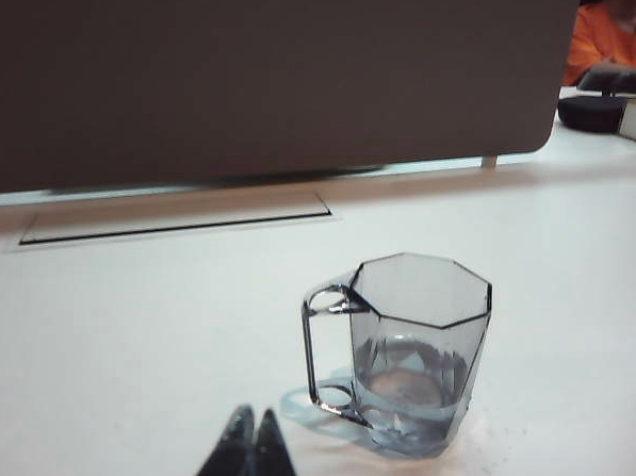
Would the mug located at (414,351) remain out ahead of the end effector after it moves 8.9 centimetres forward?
Yes
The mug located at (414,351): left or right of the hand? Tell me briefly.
Right, that's it.
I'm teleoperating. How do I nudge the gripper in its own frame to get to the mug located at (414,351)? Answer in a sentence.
The gripper should go 6.6 centimetres right, 9.7 centimetres down and 12.7 centimetres forward.
